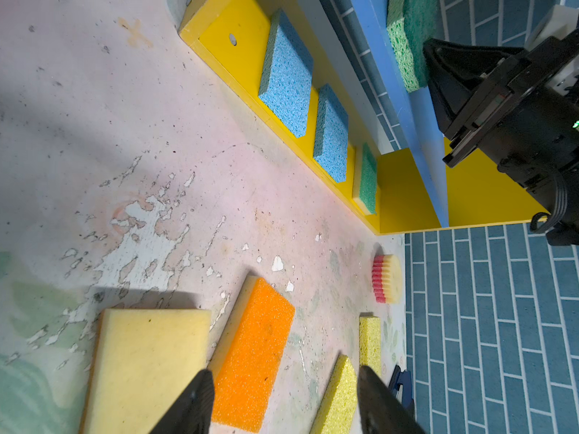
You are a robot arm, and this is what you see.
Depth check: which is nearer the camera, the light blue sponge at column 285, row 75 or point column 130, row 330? point column 130, row 330
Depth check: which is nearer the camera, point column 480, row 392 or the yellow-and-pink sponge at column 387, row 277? the yellow-and-pink sponge at column 387, row 277
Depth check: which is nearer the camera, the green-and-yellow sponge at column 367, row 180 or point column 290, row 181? point column 290, row 181
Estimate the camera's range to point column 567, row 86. 181 mm
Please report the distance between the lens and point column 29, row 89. 140 mm
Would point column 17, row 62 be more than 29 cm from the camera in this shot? nope
